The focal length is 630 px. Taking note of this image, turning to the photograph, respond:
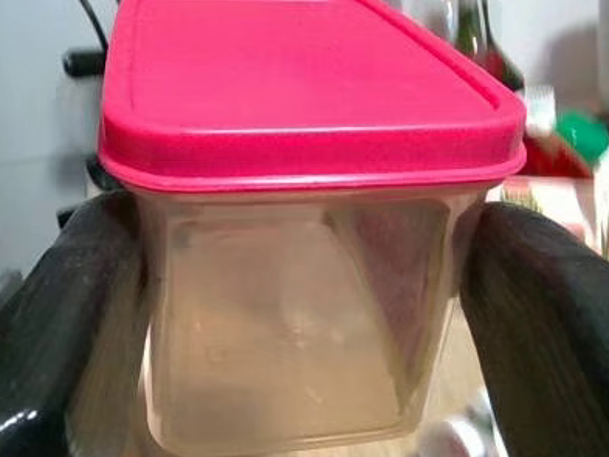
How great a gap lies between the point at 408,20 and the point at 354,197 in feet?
0.24

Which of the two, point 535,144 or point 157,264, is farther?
point 535,144

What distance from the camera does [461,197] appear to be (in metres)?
0.10

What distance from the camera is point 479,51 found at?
0.65 metres

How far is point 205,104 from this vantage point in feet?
0.30

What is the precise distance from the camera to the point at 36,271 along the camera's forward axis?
0.247 feet

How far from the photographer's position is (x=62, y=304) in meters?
0.07

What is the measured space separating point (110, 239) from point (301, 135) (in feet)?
0.10

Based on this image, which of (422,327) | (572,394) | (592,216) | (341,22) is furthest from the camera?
(592,216)

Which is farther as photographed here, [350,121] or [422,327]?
[422,327]

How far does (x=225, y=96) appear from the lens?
0.09 m

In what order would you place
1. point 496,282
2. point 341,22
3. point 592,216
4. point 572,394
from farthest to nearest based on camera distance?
point 592,216, point 341,22, point 496,282, point 572,394

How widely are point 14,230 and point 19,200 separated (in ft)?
0.11

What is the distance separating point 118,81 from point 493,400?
0.07 metres

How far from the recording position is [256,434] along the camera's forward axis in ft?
0.43

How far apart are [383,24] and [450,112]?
0.06 metres

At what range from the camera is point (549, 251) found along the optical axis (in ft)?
0.27

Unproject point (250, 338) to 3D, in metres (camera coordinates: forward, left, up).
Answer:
(0.114, 0.010, -0.019)

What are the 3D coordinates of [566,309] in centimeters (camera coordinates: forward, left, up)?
(7.1, -2.8, -0.9)

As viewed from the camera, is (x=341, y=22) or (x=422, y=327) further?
(x=341, y=22)

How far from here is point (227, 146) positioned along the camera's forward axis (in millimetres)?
82

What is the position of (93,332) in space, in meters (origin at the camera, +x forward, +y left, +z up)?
(0.066, 0.022, -0.011)
